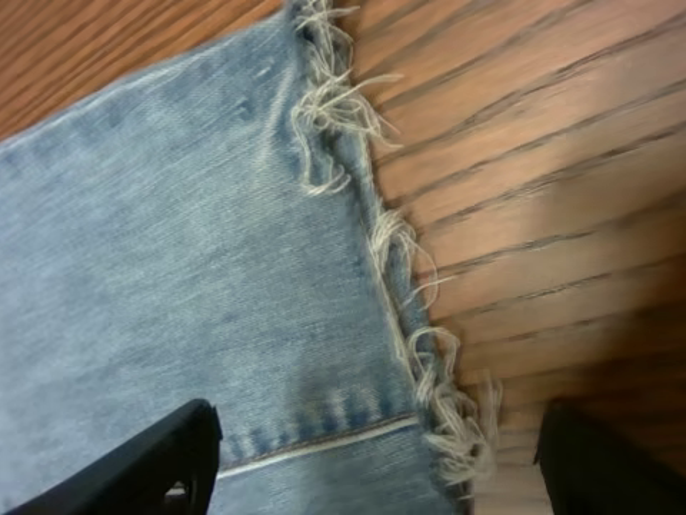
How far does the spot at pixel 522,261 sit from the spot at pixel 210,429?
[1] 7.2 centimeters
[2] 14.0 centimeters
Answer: [1]
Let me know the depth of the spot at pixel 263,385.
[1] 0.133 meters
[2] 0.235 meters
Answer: [1]
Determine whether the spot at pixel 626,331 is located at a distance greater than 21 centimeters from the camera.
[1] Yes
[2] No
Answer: [2]
